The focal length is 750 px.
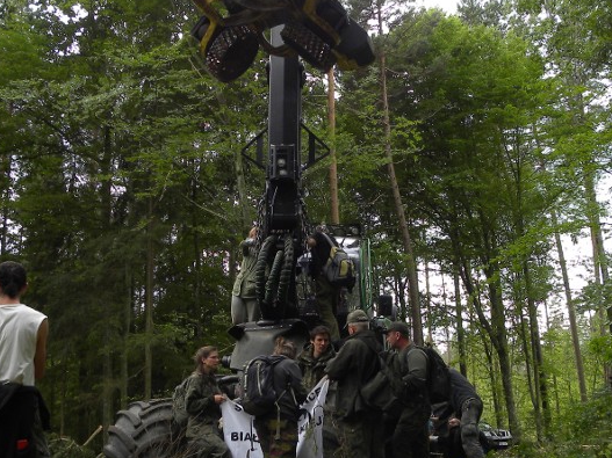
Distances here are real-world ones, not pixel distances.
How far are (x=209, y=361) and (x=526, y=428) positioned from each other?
1947 cm

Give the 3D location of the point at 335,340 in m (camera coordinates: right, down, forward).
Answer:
(0.32, 1.20, 8.03)

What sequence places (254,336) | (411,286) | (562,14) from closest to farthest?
(254,336), (562,14), (411,286)

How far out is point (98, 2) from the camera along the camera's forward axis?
17.5 meters

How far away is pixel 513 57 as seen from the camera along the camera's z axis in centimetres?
1970

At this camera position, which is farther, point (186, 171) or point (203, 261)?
point (203, 261)

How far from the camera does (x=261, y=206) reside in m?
8.06

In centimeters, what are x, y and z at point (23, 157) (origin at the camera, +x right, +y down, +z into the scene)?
(-685, -175, 1868)

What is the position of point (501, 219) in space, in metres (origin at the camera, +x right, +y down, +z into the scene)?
(5.48, -0.26, 20.69)

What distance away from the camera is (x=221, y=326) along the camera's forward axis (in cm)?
1906

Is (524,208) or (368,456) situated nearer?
(368,456)

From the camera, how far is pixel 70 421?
65.5 feet

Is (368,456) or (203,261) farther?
(203,261)

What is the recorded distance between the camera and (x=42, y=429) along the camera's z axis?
479cm

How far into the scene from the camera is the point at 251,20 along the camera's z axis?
645cm

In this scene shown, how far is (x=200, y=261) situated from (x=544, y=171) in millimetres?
9342

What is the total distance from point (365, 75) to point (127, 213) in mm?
7307

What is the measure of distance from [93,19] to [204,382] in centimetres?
1383

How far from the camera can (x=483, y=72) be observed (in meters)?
19.7

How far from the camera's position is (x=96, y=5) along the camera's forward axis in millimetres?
17562

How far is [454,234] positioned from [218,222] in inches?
281

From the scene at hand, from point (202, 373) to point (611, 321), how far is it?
4.32m

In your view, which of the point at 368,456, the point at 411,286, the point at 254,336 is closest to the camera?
the point at 368,456
